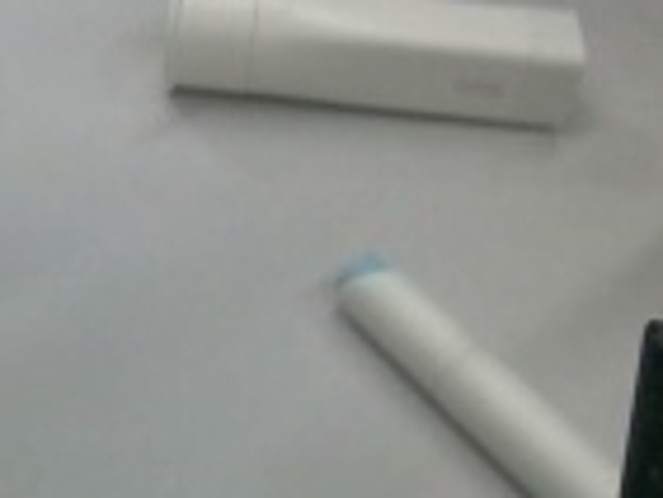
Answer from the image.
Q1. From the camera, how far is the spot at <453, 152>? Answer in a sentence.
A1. Looking through the camera, the spot at <453, 152> is about 23.4 cm away.

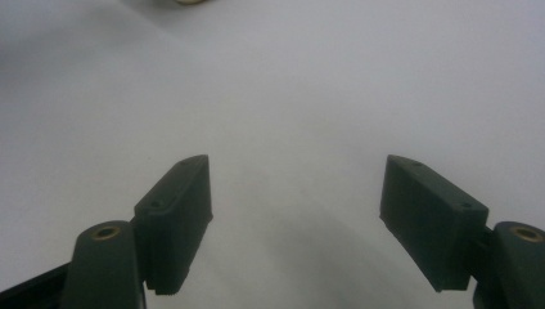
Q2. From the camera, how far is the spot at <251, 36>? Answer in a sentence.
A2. Looking through the camera, the spot at <251, 36> is about 23.0 cm away.

